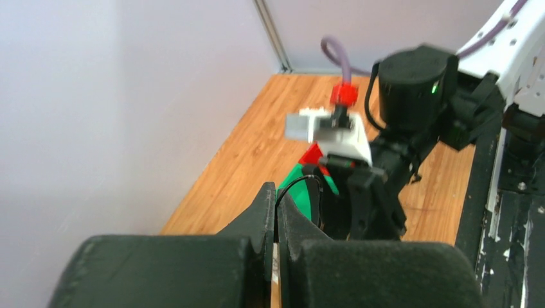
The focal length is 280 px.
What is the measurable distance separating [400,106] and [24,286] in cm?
78.1

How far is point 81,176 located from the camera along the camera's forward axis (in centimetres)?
62.1

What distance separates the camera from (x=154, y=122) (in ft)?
2.423

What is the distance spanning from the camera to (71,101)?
0.580 metres

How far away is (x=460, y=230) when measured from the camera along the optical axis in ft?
1.735

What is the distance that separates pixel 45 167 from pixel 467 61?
746 millimetres

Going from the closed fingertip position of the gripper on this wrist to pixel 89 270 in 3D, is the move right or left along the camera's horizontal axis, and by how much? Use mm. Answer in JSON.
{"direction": "left", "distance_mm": 21}

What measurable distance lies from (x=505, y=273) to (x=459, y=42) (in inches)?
23.74

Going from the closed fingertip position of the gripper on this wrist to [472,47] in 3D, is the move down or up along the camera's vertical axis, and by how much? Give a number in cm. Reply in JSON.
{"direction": "up", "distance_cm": 14.0}

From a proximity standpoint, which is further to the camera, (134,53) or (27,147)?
(134,53)

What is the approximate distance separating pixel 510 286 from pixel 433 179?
230 mm

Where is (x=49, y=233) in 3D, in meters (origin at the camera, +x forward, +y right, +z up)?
(0.590, -0.492, -0.166)

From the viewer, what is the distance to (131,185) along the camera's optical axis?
0.719 m

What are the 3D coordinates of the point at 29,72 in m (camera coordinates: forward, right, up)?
(0.520, -0.469, 0.161)

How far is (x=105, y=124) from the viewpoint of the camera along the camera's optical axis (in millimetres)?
642

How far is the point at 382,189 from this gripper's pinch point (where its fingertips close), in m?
0.129

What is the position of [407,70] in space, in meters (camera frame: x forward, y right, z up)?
(0.246, 0.116, 0.077)

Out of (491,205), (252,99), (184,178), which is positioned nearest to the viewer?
(491,205)

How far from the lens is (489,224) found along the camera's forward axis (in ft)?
1.685

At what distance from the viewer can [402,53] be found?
26.4cm

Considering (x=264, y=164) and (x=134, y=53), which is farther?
(x=264, y=164)

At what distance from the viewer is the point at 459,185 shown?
1.891ft

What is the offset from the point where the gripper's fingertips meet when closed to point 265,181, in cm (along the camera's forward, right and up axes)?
(63.0, -3.4, -5.2)

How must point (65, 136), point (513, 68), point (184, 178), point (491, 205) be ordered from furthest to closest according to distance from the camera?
point (184, 178)
point (65, 136)
point (491, 205)
point (513, 68)

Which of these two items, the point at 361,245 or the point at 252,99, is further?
the point at 252,99

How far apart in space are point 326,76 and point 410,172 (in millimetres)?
747

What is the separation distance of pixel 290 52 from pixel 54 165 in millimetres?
835
